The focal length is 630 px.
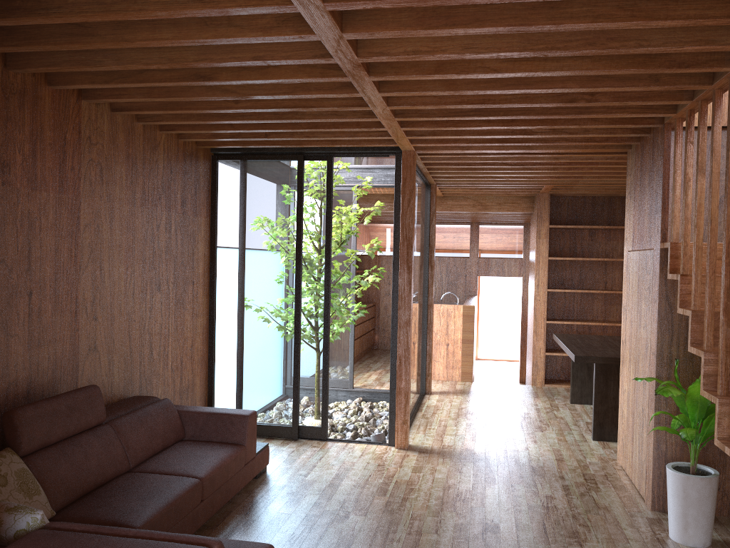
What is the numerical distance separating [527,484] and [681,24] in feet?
9.76

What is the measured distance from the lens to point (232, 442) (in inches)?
154

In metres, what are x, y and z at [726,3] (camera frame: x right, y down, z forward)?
(1.19, -0.93, 2.14)

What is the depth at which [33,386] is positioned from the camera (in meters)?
3.16

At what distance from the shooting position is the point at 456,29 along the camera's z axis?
2296 mm

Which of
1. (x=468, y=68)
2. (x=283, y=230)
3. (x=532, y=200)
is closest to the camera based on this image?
(x=468, y=68)

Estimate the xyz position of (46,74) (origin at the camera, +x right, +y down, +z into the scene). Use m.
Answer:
(-1.66, -1.02, 3.19)

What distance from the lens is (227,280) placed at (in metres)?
5.14

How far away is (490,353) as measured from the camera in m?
12.3

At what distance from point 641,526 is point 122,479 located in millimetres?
2807

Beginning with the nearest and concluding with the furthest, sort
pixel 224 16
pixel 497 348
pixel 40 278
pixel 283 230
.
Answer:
pixel 224 16 → pixel 40 278 → pixel 283 230 → pixel 497 348

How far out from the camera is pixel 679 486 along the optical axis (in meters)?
3.30

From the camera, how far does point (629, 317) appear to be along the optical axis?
14.6 feet

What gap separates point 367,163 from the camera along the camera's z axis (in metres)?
7.02

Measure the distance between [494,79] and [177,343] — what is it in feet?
9.64

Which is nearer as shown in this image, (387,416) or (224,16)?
(224,16)

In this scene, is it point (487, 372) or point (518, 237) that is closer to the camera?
point (518, 237)

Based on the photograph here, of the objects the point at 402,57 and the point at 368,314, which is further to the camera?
the point at 368,314

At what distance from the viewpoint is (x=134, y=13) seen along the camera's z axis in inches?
87.3

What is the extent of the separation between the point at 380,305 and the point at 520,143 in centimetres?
620

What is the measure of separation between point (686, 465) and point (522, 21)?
101 inches

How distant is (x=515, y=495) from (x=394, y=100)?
8.23ft

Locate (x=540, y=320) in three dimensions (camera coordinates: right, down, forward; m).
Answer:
(1.96, 0.50, 7.52)
